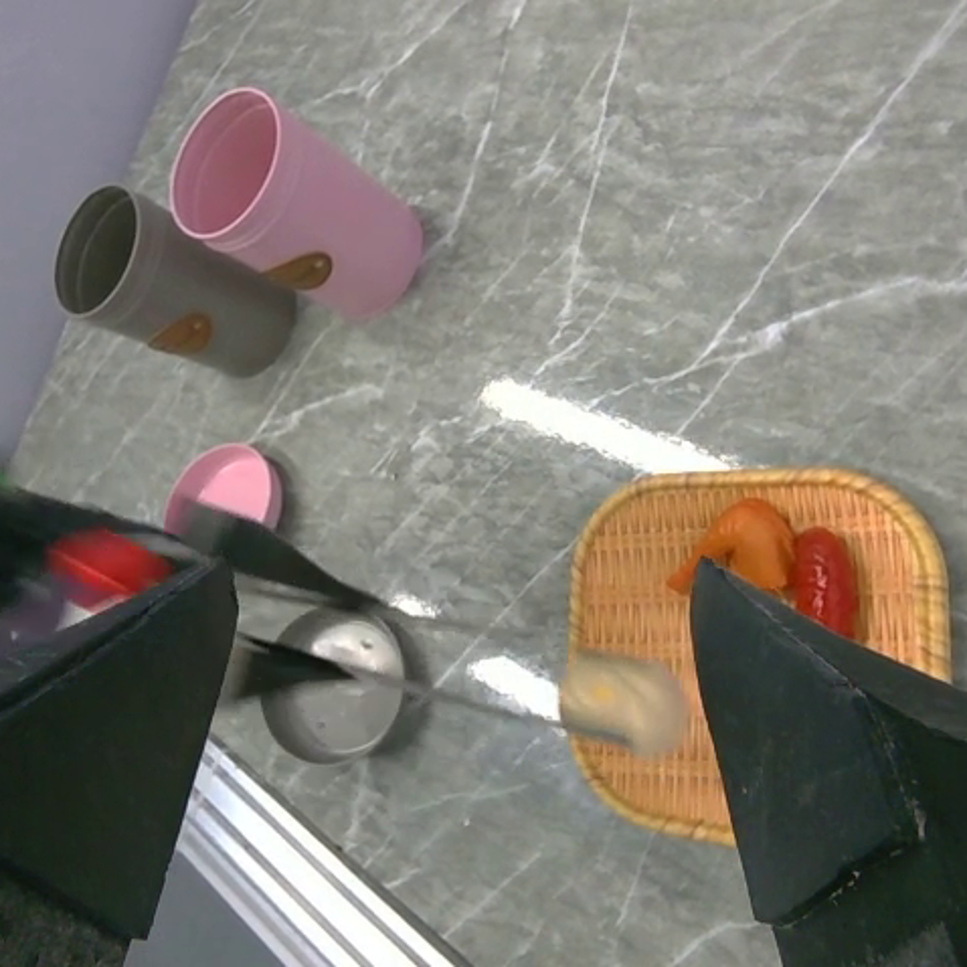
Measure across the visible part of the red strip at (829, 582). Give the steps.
True size ≈ 3.0 cm
Endpoints: (794, 582), (856, 582)
Apparent size = 856 − 794 = 62 px
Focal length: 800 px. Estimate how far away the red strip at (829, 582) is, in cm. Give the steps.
Distance from the camera = focal length × true size / apparent size = 800 × 3.0 / 62 = 38.7 cm
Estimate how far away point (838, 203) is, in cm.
46.7
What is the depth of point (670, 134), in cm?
53.3
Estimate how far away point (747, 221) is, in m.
0.494
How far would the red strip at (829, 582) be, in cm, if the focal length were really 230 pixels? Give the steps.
Distance from the camera = focal length × true size / apparent size = 230 × 3.0 / 62 = 11.1 cm
